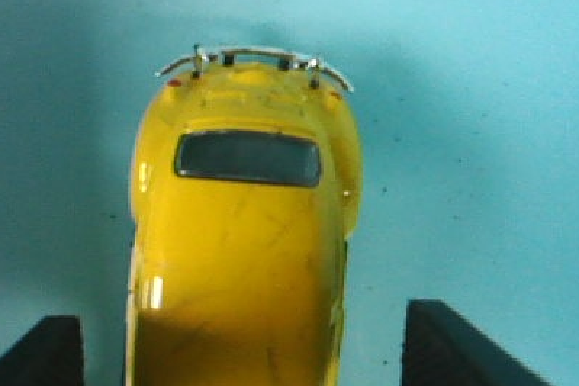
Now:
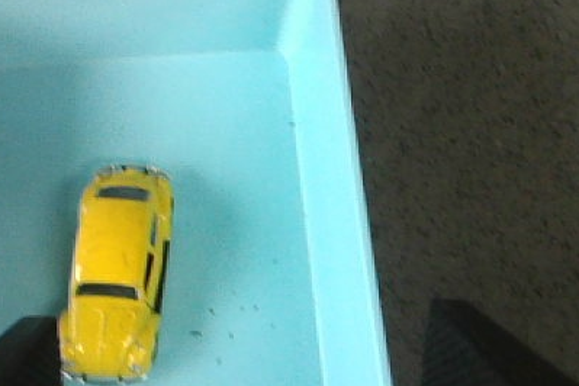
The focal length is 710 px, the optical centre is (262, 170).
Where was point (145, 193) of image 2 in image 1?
[305, 153]
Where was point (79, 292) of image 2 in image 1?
out of view
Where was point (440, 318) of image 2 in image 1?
on the gripper
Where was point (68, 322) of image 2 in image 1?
out of view
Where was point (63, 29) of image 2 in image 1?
out of view
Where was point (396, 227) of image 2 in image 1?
out of view
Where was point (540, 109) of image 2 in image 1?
out of view
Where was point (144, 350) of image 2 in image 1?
out of view
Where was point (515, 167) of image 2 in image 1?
out of view
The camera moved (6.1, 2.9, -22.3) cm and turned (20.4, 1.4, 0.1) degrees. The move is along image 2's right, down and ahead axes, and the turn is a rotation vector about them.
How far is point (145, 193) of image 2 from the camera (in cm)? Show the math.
Match in image 1: (305, 153)
Lens distortion: small
Without the rotation = (305, 153) rotated by (-20.4, -1.4, -0.1) degrees = (290, 415)
Disparity in y = 415 − 193 = 222 px
Pixels from centre = 415 − 170 = 245 px
Depth = (focal length × move down − pixels from centre × move ahead) / disparity = (710 × 2.9 − 245 × (-22.3)) / 222 = (2059 − (-5463.5)) / 222 = 7522.5 / 222 = 33.9 cm
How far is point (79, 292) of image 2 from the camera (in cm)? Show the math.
Match in image 1: out of view, so can't triangulate
Depth ≈ 32.4 cm
